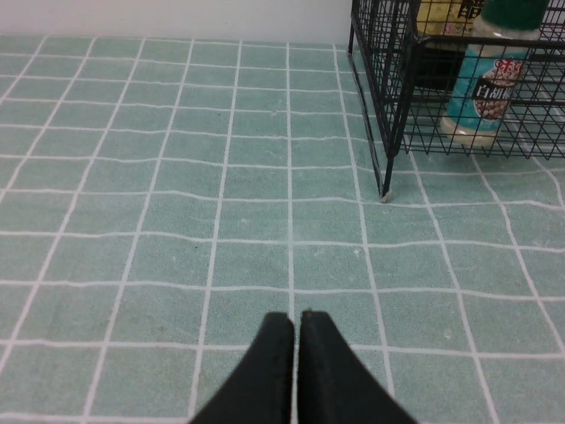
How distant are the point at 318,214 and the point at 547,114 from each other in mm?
239

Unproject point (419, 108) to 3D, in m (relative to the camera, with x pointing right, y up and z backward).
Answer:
(0.119, 0.090, -0.463)

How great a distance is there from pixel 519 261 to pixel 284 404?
29.7 cm

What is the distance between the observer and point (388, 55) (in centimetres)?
36.9

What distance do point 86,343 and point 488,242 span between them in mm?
250

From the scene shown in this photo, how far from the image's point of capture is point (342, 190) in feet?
1.24

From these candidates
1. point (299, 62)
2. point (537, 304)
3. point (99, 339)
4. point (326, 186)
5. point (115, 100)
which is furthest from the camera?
point (299, 62)

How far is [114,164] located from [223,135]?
0.09 metres

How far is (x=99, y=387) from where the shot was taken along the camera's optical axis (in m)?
0.25

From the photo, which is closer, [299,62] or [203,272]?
[203,272]

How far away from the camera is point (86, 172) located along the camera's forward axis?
1.226 ft

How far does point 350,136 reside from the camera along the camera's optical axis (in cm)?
42.9

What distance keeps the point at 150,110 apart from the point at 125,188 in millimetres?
103

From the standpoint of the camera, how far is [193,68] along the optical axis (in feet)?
1.64

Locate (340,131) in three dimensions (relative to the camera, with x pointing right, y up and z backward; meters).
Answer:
(0.047, 0.066, -0.435)

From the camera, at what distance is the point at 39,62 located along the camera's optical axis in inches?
19.18

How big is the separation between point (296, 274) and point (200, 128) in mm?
168

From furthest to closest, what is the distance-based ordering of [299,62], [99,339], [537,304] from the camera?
[299,62] → [537,304] → [99,339]

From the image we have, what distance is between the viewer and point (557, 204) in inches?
15.05

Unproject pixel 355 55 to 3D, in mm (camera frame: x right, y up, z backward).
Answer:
(75, 160, -543)

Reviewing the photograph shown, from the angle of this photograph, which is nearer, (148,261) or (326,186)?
(148,261)

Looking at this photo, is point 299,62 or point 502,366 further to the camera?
point 299,62

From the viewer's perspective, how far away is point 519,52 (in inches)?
13.98
